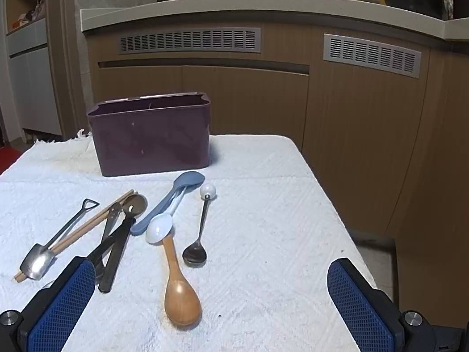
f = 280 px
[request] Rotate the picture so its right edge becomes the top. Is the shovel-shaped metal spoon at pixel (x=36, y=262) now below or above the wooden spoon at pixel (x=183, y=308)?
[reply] below
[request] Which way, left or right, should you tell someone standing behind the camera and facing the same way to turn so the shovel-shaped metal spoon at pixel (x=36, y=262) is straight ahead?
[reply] left
